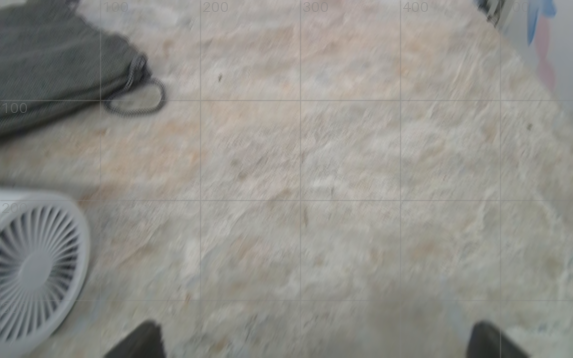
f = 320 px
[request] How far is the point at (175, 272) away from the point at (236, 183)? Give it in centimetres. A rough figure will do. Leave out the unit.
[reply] 7
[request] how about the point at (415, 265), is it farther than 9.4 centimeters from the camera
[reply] yes
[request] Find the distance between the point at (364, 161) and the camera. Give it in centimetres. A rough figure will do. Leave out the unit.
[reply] 25
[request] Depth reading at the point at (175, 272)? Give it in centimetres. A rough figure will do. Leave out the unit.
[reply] 20
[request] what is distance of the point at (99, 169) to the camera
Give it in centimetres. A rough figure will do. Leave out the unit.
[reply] 25
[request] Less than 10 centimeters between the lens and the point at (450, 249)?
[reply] no
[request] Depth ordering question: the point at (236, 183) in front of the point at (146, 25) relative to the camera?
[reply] yes
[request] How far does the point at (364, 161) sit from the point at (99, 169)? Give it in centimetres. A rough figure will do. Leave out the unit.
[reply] 20
